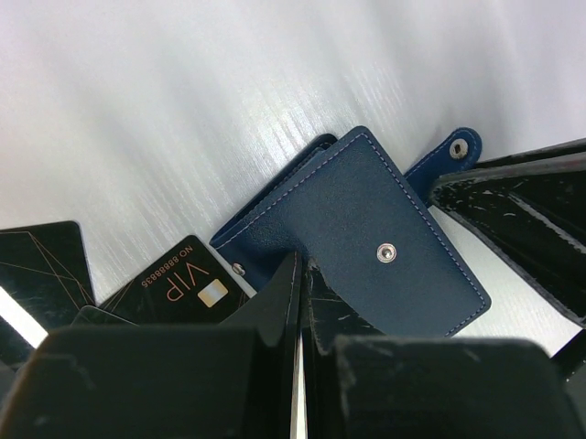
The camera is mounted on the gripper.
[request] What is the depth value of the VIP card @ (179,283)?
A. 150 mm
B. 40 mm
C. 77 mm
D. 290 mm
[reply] A
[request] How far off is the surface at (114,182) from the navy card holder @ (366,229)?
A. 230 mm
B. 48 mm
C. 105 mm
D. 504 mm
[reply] C
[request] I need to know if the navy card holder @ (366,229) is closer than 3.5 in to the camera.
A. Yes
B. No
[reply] B
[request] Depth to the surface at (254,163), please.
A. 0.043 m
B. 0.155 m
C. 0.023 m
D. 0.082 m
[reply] B
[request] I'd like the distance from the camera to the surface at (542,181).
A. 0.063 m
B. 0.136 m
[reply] B
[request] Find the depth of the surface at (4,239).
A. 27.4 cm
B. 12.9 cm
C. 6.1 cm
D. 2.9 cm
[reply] B
